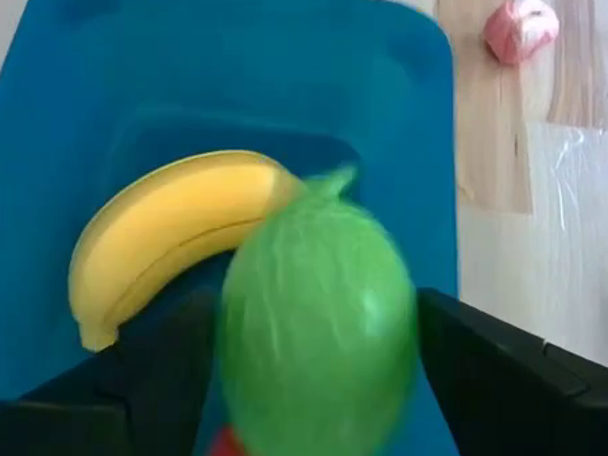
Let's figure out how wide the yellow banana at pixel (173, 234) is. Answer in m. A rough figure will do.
About 0.03m.
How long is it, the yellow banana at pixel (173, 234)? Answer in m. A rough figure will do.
About 0.08m.
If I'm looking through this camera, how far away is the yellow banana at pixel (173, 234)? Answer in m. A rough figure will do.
About 0.14m.
